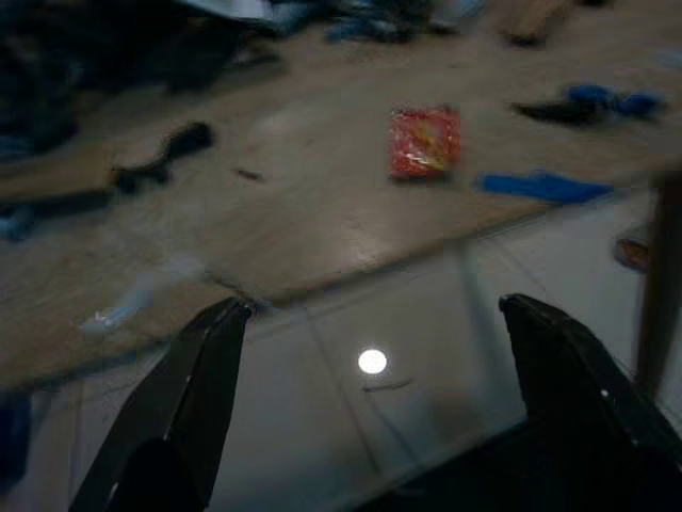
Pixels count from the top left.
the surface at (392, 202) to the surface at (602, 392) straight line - 0.193 m
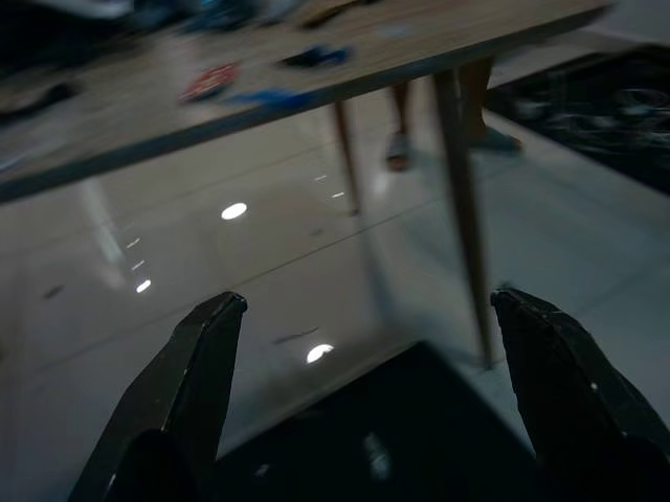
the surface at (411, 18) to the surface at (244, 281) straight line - 0.837 m
